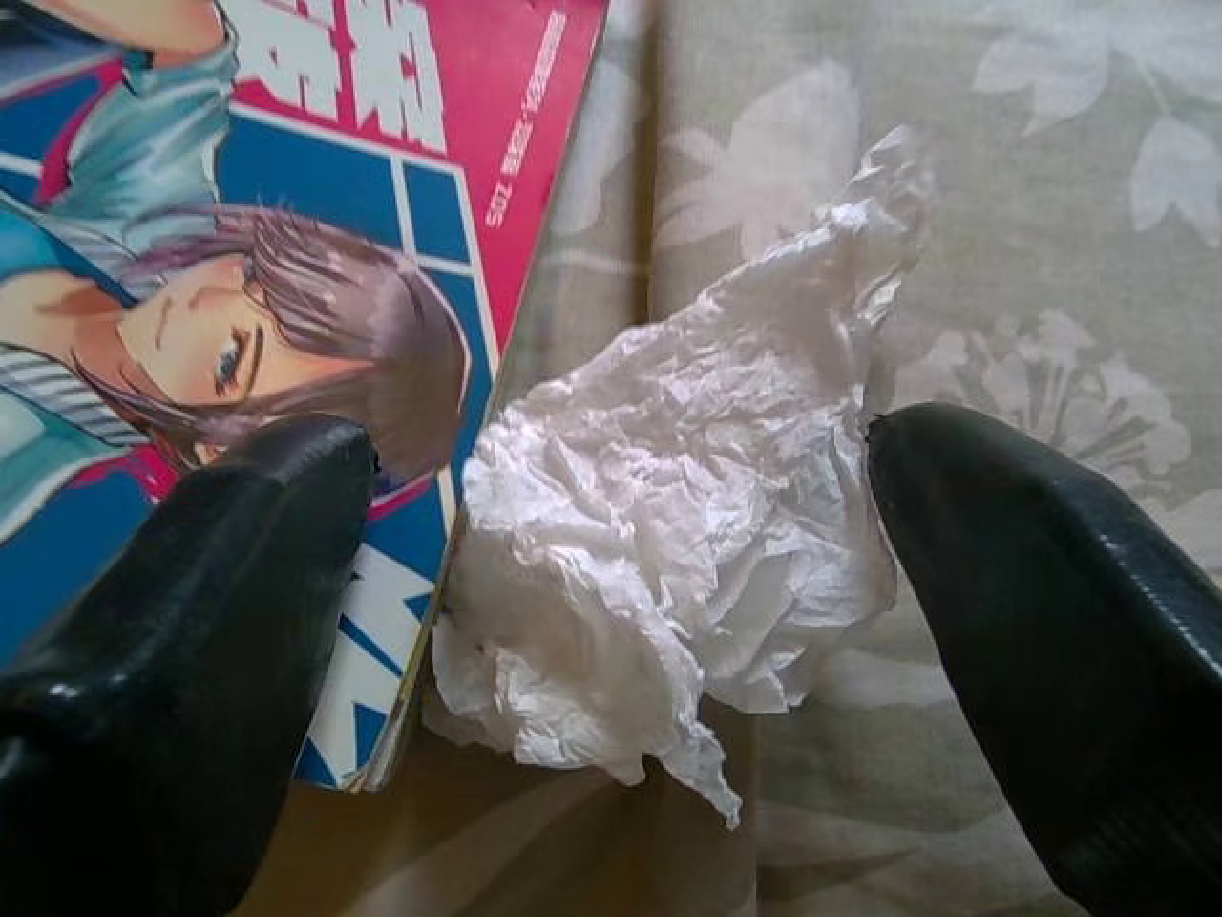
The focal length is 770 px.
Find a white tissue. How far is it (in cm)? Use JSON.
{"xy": [673, 539], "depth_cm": 9.1}
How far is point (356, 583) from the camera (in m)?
0.098
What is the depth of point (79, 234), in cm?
10.6
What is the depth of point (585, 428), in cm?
10.4
